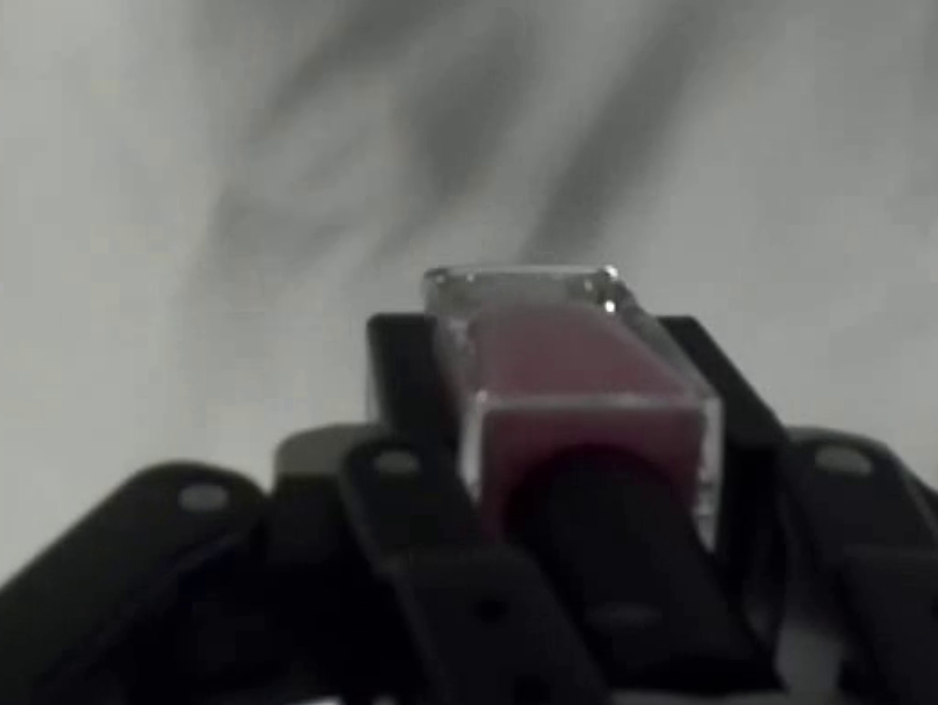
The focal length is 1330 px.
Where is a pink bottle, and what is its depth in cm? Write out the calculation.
Position in the image: (573, 350)
Edge pixels: (453, 402), (717, 402)
Size in pixels = 717 - 453 = 264 px
Actual size ≈ 2.7 cm
Distance from the camera = focal length × actual size / size in pixels = 1330 × 2.7 / 264 = 13.6 cm
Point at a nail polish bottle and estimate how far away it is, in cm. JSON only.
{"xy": [591, 428], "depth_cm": 13.6}
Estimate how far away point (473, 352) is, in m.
0.150
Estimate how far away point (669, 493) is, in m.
0.131
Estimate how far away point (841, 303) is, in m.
0.226
